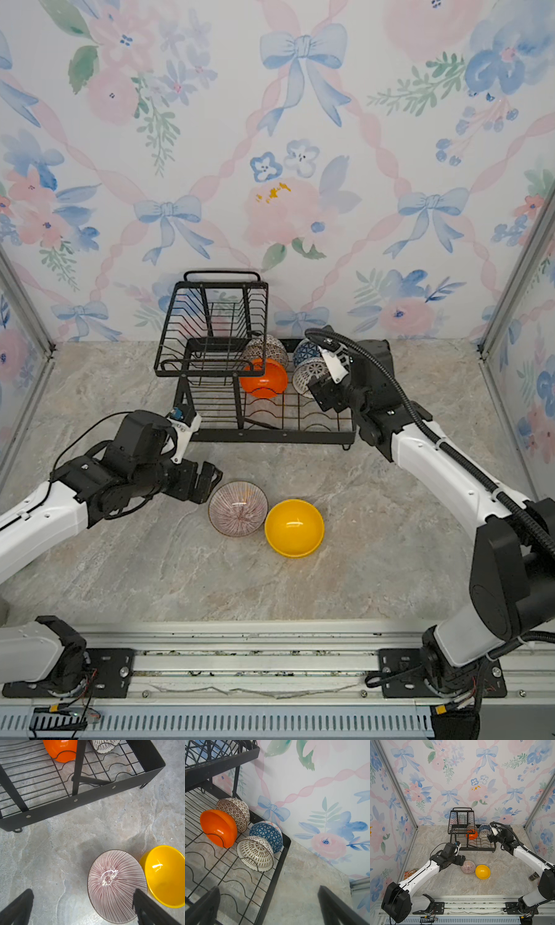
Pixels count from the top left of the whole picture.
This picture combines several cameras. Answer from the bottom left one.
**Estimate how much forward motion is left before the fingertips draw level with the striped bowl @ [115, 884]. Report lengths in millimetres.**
about 95 millimetres

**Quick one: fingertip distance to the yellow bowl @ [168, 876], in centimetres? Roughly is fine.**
about 25 centimetres

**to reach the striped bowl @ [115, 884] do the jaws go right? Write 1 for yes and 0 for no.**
1

